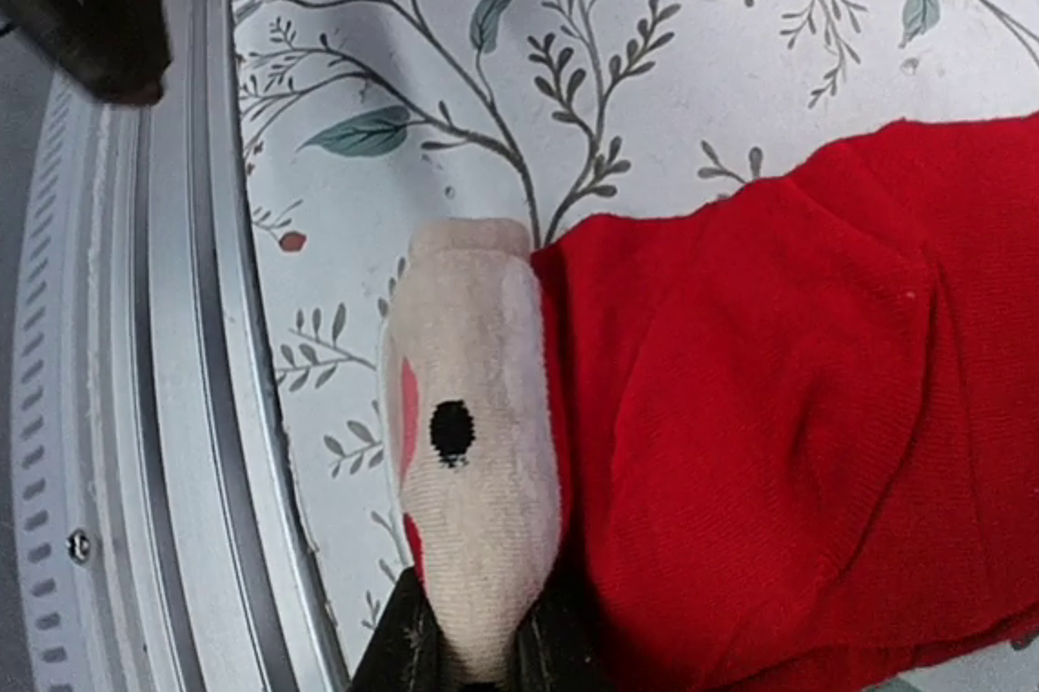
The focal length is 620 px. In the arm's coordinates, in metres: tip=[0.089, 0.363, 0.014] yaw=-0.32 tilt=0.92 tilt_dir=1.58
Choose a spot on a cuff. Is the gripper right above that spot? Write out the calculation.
Cuff: pixel (469, 424)
Where the gripper would land: (479, 590)
Offset right in the image ≈ 0.009 m
Offset up in the image ≈ 0.025 m
Image right, in the arm's axes = (cos(yaw), sin(yaw)) = (cos(-0.32), sin(-0.32)) = (0.949, -0.315)
Image up, in the arm's axes = (-sin(yaw), cos(yaw)) = (0.315, 0.949)
Move = offset right × image right + offset up × image up = 0.009 × (0.949, -0.315) + 0.025 × (0.315, 0.949) = (0.016, 0.021) m
Target = tip + move = (0.089, 0.363) + (0.016, 0.021) = (0.105, 0.384) m
Length of the move = √(0.016² + 0.021²) = 0.026 m
Lined up (within 0.02 m)? 0.026 ≥ 0.02, so no
